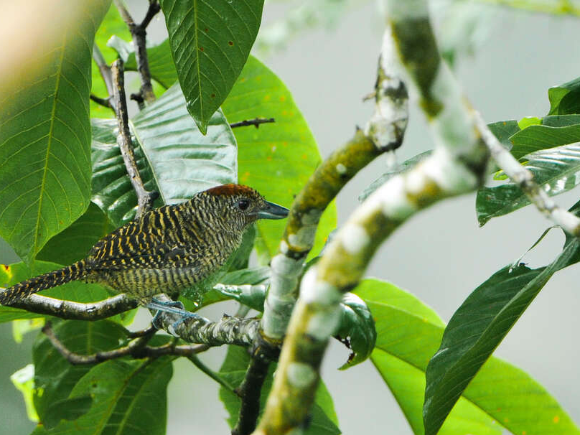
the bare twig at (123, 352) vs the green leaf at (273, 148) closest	the bare twig
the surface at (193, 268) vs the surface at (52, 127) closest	the surface at (52, 127)
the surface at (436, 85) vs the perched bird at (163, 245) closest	the surface at (436, 85)
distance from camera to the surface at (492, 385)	0.53 m
